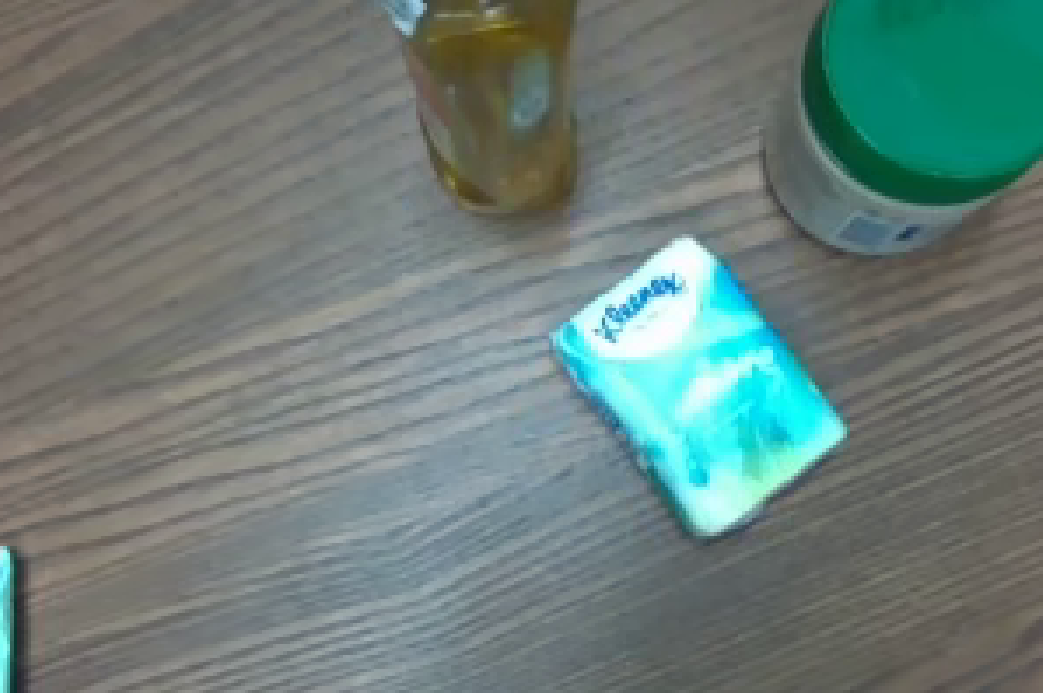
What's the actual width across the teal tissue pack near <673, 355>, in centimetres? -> 7.3 cm
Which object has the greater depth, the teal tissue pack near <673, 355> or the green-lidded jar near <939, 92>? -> The teal tissue pack is the more distant one.
